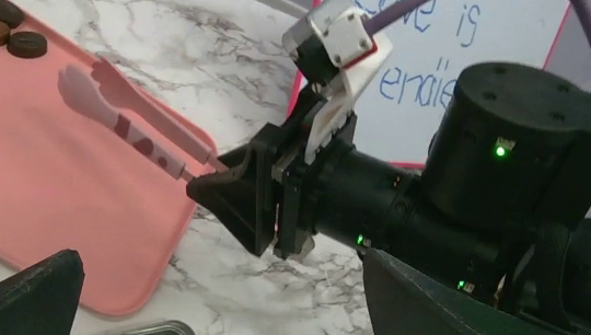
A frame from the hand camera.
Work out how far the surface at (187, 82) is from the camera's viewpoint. Around 537 millimeters.
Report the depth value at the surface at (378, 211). Around 269 millimeters.
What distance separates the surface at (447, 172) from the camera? Around 235 millimeters.
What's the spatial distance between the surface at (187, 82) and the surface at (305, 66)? Around 332 millimeters.
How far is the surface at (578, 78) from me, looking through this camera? Around 968 millimeters.
